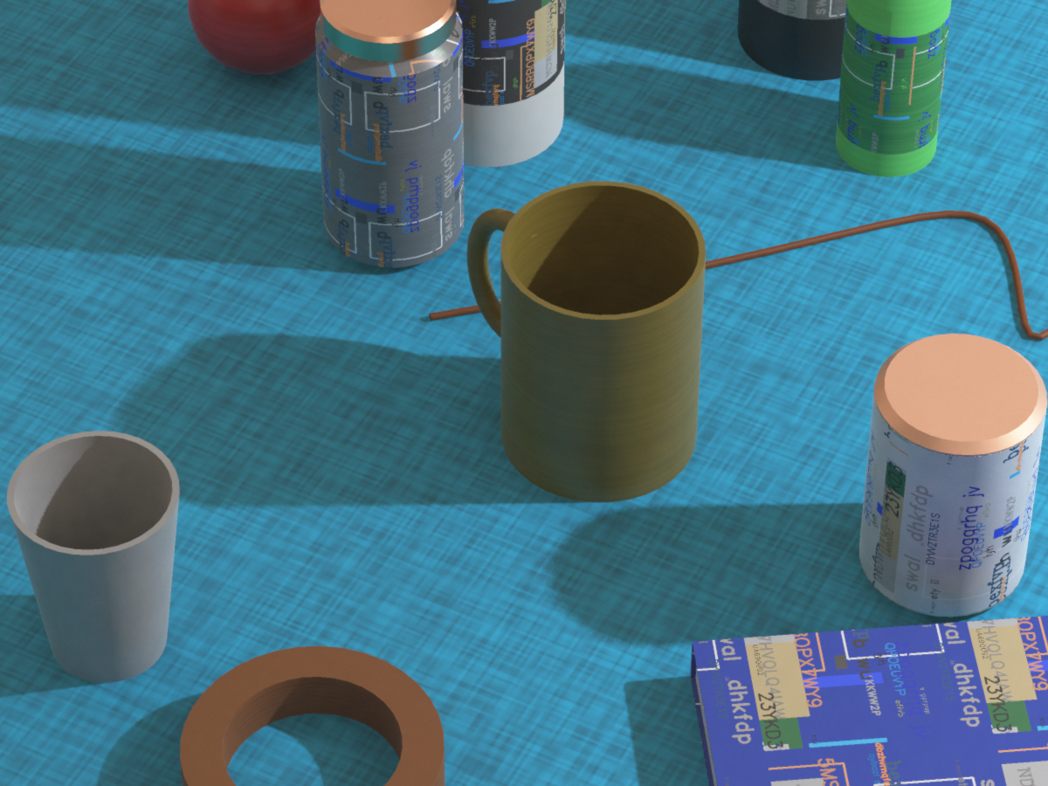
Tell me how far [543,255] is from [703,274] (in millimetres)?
88

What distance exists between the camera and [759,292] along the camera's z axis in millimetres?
1882

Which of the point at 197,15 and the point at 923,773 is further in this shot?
the point at 197,15

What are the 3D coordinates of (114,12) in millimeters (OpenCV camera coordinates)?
(-212, -197, 2030)

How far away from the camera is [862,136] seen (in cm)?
192.9

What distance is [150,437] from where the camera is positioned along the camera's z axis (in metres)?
1.81

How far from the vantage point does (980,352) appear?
1.70 m

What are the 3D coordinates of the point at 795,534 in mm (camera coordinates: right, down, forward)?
(122, 64, 1769)

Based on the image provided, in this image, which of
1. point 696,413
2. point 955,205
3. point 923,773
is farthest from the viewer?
point 955,205

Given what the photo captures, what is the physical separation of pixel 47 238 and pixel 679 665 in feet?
1.33

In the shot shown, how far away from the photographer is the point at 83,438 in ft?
5.51

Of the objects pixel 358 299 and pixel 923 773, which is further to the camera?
pixel 358 299

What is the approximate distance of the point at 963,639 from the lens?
1.69 meters

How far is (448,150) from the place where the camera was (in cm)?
185.1

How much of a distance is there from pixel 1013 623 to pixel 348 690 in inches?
11.40

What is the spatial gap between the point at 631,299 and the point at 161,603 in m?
0.28

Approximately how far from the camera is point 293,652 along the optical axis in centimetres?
168.5

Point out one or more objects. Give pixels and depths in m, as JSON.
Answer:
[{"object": "cup", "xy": [99, 510], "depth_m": 1.706}]
